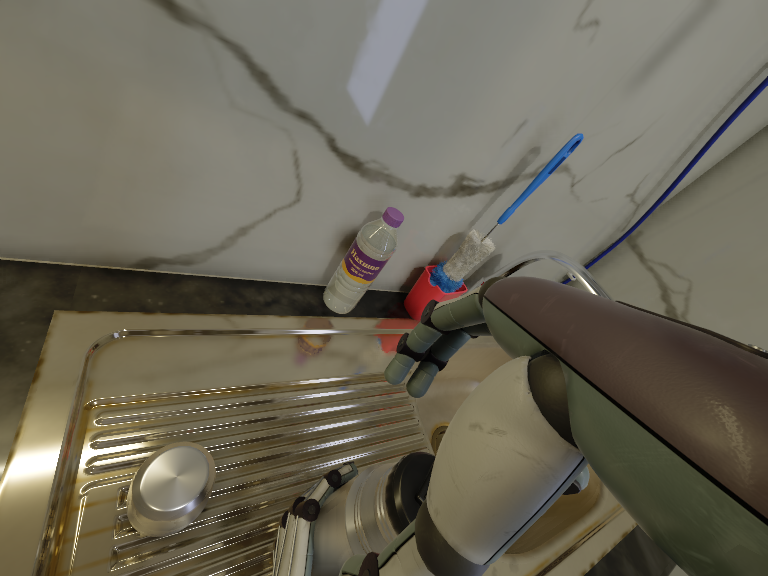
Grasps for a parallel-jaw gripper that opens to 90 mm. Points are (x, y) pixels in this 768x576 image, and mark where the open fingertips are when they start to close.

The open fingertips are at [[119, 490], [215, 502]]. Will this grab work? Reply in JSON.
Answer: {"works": true}

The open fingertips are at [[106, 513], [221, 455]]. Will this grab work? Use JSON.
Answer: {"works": true}

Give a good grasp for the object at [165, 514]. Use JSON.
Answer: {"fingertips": [[117, 487], [223, 488]]}

